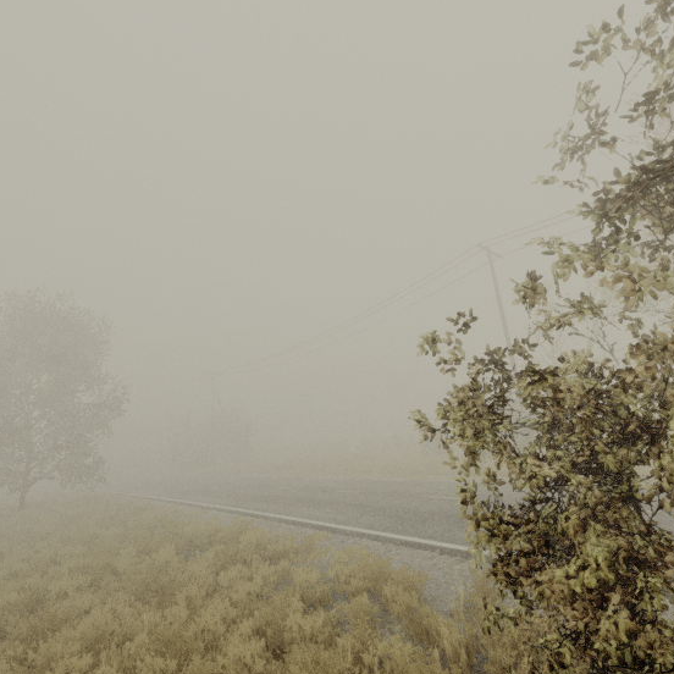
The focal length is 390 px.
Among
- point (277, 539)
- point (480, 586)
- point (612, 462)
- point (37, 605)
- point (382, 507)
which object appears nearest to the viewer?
point (612, 462)

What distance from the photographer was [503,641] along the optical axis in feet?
15.3

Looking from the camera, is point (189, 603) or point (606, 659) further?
point (189, 603)

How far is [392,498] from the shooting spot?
14131 millimetres

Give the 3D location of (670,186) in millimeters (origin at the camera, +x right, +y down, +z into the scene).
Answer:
(2380, -1077, 2816)

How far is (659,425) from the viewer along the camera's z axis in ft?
8.04

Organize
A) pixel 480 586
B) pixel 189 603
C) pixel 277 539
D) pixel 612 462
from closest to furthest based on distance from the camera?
pixel 612 462, pixel 480 586, pixel 189 603, pixel 277 539

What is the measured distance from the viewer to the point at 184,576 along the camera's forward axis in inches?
334

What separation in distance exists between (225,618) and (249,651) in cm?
211

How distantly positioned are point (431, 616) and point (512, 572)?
3486mm

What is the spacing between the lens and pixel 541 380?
2.89 m

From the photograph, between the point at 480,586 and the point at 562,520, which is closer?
the point at 562,520

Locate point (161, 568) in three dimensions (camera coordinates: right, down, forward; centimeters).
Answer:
(-440, 580, 986)

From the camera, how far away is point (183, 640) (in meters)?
5.95

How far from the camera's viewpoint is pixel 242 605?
23.0 feet

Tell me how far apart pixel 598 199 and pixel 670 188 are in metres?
1.46

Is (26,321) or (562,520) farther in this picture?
(26,321)

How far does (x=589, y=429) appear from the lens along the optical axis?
108 inches

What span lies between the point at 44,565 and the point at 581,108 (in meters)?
15.7

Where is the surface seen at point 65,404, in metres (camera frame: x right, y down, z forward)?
(-17.66, 4.40, 25.09)

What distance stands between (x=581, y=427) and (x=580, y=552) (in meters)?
0.95
